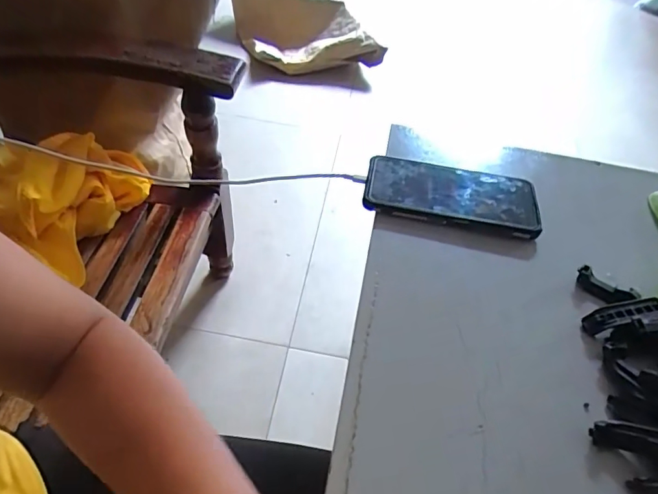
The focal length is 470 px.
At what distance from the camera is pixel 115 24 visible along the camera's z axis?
35.21 inches

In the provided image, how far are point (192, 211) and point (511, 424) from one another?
2.052ft

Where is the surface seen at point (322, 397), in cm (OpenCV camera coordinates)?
(-1.4, 30.1, 93.7)

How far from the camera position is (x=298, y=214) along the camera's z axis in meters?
1.36

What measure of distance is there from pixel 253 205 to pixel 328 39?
0.82 meters

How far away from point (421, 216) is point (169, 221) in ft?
1.63

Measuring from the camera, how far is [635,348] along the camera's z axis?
0.35 meters

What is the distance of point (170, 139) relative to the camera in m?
0.99

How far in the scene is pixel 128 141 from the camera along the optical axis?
3.043 ft

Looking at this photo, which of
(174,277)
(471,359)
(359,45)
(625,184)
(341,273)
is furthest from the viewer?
(359,45)

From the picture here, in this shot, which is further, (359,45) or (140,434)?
(359,45)

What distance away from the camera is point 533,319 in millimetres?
379

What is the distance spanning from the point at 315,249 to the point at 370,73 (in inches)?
37.52

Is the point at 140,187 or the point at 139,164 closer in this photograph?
the point at 140,187

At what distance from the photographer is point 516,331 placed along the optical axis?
0.37 m

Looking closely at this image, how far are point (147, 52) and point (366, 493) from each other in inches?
25.44

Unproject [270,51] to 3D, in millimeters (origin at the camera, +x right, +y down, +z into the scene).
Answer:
(-233, -776, 1854)

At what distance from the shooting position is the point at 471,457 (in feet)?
0.99

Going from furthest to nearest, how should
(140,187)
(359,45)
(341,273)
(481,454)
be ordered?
(359,45)
(341,273)
(140,187)
(481,454)

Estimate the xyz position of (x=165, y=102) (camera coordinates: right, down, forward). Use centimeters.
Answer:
(-26.7, -23.5, 76.0)

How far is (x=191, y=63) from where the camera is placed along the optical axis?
0.70m

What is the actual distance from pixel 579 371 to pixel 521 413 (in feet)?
0.21

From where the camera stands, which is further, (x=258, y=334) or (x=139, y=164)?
(x=258, y=334)
